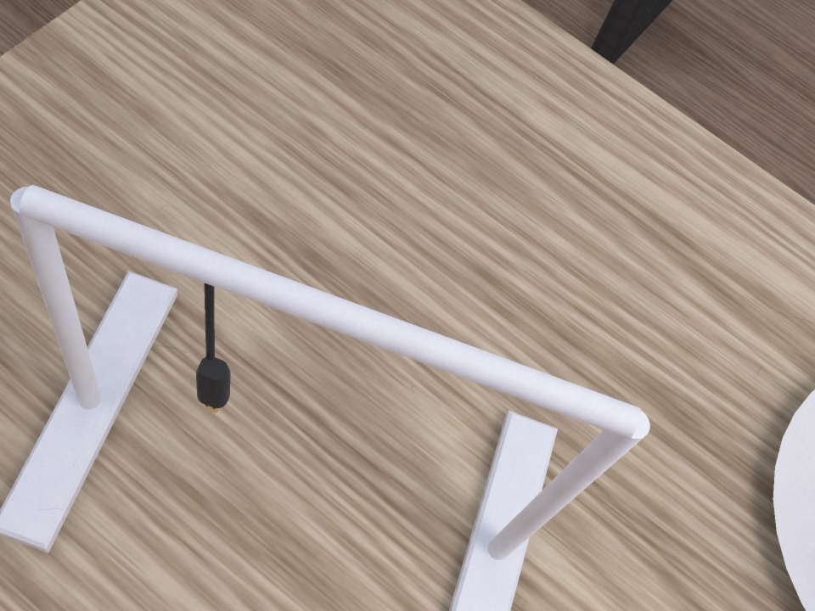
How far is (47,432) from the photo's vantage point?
0.526m

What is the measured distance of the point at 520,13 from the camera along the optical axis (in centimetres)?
73.4

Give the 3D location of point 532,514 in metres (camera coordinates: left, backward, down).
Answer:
(-0.058, -0.464, 0.097)

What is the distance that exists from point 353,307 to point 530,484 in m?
0.239

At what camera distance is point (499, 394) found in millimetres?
593

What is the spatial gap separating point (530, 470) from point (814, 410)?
0.185 meters

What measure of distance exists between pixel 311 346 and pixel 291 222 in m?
0.085

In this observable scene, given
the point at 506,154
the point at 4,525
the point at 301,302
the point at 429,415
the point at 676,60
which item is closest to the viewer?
the point at 301,302

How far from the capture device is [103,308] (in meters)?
0.575

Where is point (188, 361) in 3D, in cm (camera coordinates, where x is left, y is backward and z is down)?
(12.5, -57.0, 3.2)

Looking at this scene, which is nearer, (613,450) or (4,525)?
(613,450)

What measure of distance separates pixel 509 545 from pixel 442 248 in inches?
7.99

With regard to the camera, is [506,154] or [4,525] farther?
[506,154]

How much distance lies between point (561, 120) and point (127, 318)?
32.5 centimetres

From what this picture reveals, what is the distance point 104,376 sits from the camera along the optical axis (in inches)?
21.45

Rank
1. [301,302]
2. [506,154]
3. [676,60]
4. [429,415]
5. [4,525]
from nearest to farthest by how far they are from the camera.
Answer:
[301,302]
[4,525]
[429,415]
[506,154]
[676,60]

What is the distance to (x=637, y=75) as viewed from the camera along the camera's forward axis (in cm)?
192.0

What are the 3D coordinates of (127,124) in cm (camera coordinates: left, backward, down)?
(17.7, -63.4, -11.5)

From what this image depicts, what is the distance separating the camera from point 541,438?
57.2 cm

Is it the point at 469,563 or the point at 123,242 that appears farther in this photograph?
the point at 469,563

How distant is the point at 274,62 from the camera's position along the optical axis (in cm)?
67.5

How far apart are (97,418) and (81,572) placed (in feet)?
0.261

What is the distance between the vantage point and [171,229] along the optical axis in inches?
23.84
